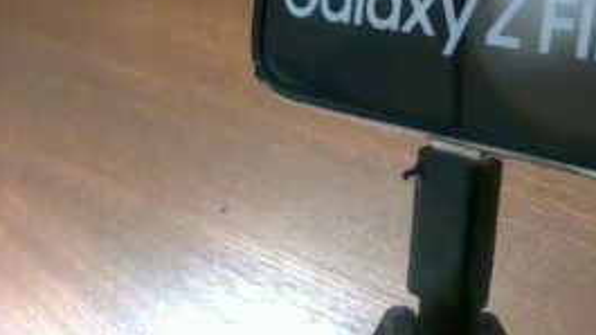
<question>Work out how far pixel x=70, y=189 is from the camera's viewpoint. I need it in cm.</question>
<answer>I'd say 54.9 cm.</answer>
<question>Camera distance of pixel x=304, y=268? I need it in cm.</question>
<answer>Looks like 38.9 cm.</answer>
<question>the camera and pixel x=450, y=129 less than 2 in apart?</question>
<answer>No.</answer>
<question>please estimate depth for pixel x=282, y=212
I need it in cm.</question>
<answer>Estimated at 40.6 cm.</answer>
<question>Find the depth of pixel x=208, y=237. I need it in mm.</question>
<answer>Depth: 444 mm.</answer>
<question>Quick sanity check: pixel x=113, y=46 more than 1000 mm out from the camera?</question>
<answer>No.</answer>
